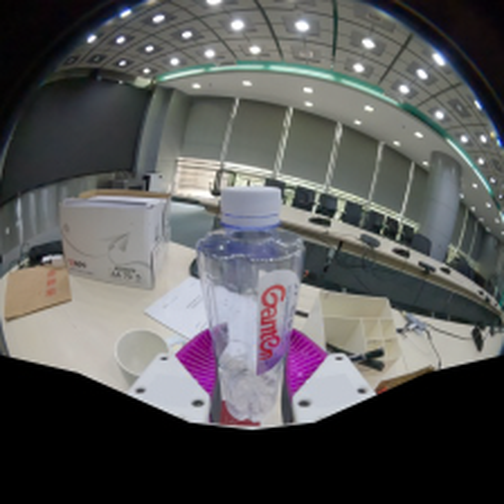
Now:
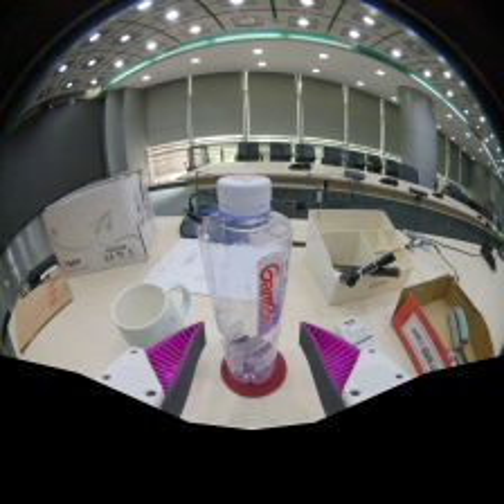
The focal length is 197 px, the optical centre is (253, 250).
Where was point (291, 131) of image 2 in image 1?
[319, 179]
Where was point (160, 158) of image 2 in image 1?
[188, 171]
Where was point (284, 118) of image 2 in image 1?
[316, 164]
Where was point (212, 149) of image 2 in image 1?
[240, 178]
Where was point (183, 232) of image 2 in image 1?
[193, 271]
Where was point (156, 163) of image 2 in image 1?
[183, 174]
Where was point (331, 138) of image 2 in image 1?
[356, 194]
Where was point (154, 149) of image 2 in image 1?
[184, 160]
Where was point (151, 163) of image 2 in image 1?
[179, 173]
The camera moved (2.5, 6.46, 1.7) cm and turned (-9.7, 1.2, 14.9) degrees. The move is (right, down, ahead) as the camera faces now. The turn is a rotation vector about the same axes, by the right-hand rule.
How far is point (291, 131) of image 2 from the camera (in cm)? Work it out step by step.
Same point in image 1: (319, 179)
Lens distortion: too large to triangulate
Depth by eye ~ 428.1 cm
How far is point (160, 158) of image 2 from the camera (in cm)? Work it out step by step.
Same point in image 1: (188, 171)
Lens distortion: too large to triangulate
Depth by eye ~ 439.1 cm
